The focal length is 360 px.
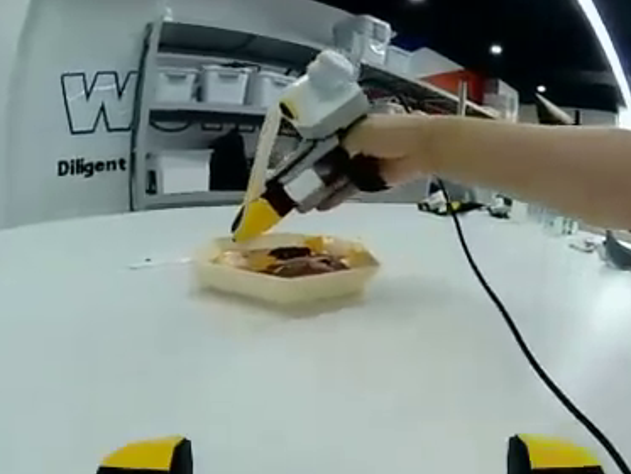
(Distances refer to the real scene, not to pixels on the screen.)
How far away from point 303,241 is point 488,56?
466.7cm

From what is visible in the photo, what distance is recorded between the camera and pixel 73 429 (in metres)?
0.139

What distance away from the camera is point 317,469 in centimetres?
13.7

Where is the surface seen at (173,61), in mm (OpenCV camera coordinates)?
(-1042, -1295, 2243)

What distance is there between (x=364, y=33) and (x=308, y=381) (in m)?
2.867

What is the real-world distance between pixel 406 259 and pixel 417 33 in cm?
382.9

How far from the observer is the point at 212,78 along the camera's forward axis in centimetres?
200.8

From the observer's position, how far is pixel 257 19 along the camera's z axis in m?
2.588

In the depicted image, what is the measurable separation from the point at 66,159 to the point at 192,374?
257.9 cm

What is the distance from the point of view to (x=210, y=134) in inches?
104.44

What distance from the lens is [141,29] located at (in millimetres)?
2151

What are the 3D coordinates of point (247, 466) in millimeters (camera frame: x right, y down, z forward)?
(-33, 102, 136)

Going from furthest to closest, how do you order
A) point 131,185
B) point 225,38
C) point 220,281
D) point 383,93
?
point 383,93
point 131,185
point 225,38
point 220,281

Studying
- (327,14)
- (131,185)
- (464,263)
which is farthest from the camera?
(327,14)

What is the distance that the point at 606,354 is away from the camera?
239 millimetres

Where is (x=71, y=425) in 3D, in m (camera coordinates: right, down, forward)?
(-0.137, 0.095, 0.141)

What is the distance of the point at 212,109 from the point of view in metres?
2.005

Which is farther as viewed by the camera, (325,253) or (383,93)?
(383,93)

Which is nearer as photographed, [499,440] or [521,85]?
[499,440]

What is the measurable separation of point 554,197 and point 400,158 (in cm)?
15.1

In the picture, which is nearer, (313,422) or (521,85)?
(313,422)

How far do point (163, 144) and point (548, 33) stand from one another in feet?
13.506

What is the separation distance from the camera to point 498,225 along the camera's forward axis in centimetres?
109.9
